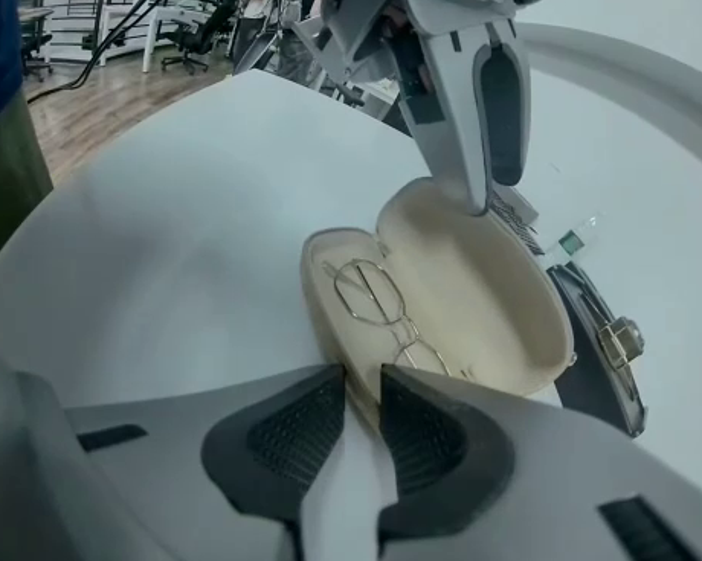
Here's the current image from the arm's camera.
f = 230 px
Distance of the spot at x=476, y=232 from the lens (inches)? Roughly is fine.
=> 5in
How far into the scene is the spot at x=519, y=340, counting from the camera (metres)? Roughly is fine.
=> 0.13m
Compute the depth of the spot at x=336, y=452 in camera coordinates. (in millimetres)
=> 109mm
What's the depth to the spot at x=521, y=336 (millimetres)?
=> 129mm
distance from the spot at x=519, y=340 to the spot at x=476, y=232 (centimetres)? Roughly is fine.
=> 8cm
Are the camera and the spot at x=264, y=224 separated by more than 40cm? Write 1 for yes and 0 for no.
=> 0
